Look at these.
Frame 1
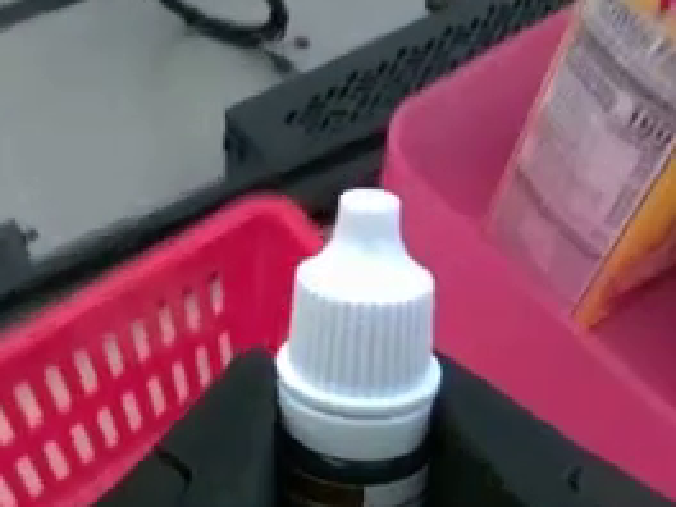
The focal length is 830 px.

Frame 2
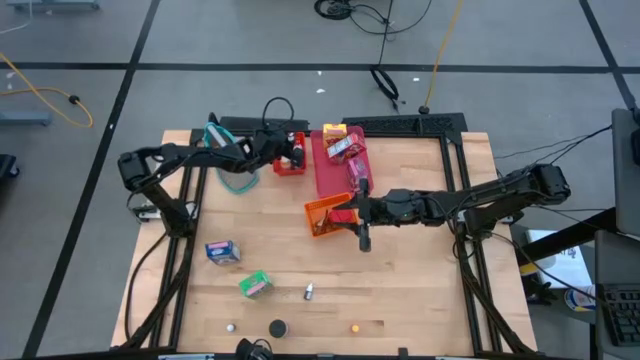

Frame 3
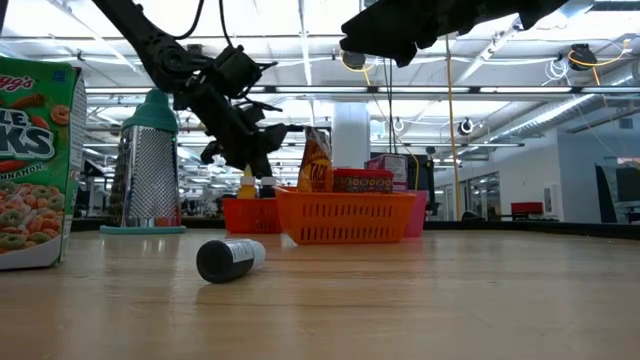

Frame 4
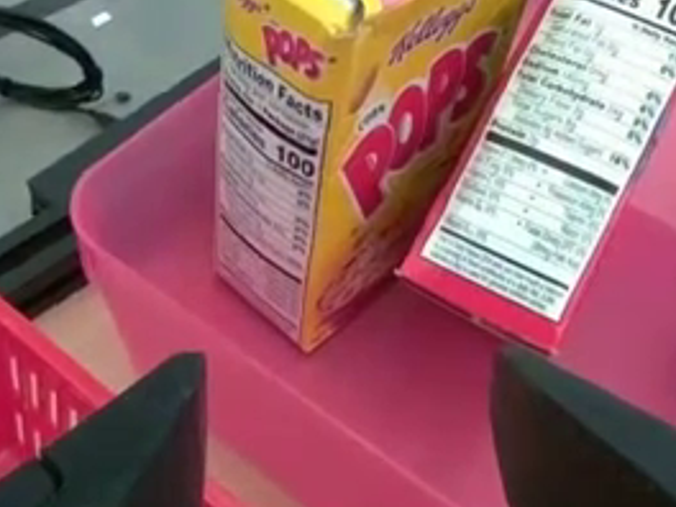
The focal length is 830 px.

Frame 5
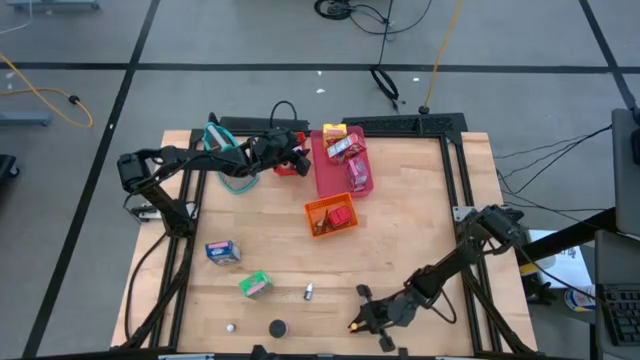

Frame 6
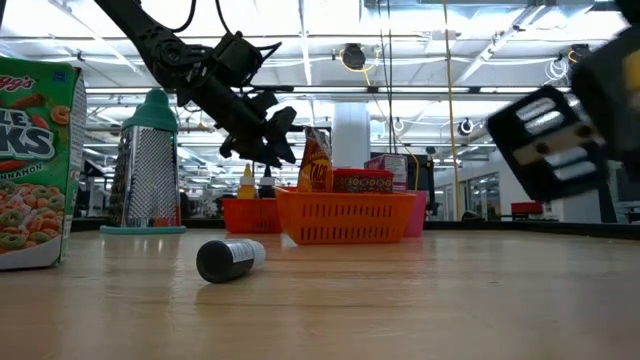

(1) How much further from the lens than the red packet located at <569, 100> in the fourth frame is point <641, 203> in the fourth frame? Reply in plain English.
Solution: The camera's distance to point <641, 203> in the fourth frame is greater than its distance to the red packet located at <569, 100> in the fourth frame by 11.2 centimetres.
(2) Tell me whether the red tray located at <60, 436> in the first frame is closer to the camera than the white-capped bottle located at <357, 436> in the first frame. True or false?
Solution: false
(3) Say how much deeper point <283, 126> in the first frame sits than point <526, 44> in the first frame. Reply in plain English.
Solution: The depth offset of point <283, 126> in the first frame relative to point <526, 44> in the first frame is 42.5 centimetres.
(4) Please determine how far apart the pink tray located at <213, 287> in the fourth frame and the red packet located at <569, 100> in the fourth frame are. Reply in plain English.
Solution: The actual distance between the pink tray located at <213, 287> in the fourth frame and the red packet located at <569, 100> in the fourth frame is close to 12.4 centimetres.
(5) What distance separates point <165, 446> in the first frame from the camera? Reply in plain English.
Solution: Seen from the camera, point <165, 446> in the first frame lies at a depth of 7.6 centimetres.
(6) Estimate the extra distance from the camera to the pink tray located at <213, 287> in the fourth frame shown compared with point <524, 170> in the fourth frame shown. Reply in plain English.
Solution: The difference in camera distance, the pink tray located at <213, 287> in the fourth frame shown minus point <524, 170> in the fourth frame shown, is 6.4 centimetres.
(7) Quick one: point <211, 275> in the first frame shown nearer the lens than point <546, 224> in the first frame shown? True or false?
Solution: true
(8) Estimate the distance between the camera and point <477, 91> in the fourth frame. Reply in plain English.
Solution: The depth of point <477, 91> in the fourth frame is 23.2 centimetres.
